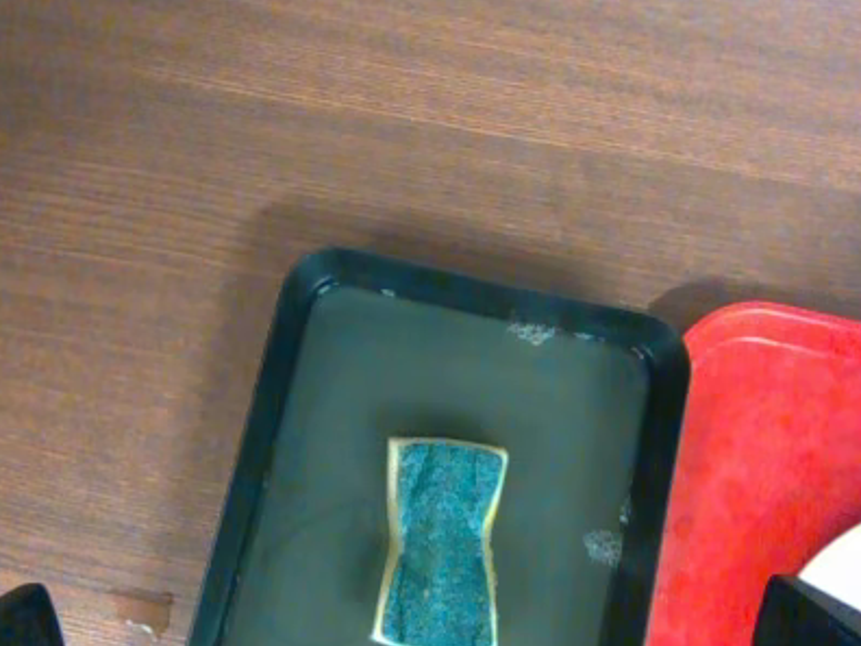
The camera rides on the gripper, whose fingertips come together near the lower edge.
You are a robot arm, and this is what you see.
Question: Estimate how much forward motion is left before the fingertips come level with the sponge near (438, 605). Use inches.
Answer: 6.3 inches

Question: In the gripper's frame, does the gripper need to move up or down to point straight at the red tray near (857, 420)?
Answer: Down

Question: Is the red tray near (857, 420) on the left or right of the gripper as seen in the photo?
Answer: Right

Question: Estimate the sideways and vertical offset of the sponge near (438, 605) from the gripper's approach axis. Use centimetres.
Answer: 1.2 centimetres to the right, 15.5 centimetres down

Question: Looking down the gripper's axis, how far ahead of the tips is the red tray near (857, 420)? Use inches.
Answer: 9.1 inches

